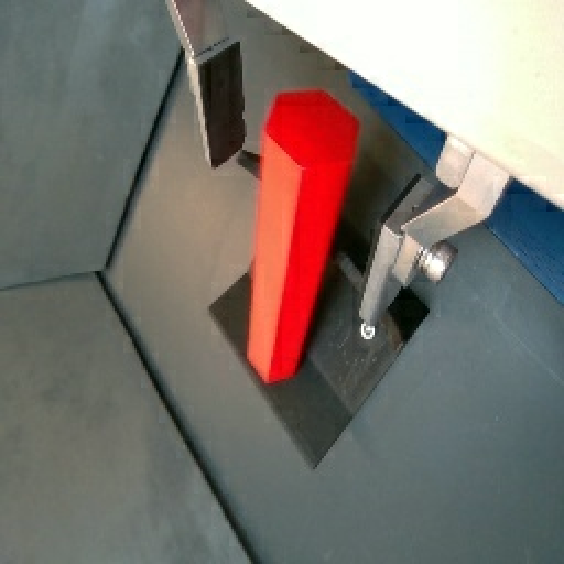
* **true width of the bright red bar at (309, 137) (m):** 0.04
